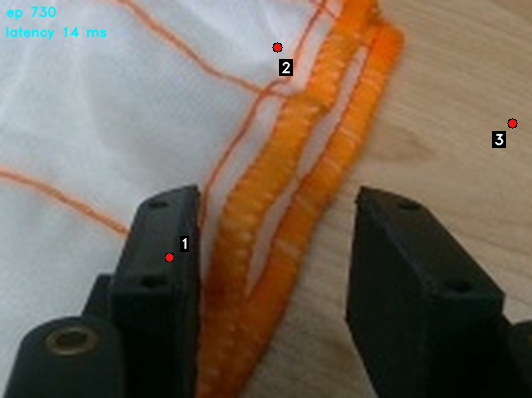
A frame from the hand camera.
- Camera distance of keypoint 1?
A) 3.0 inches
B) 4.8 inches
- A
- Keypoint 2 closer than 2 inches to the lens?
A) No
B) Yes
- A
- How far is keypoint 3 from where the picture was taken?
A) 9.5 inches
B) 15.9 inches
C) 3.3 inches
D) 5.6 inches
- D
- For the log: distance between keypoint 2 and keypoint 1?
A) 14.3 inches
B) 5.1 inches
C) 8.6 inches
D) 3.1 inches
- D
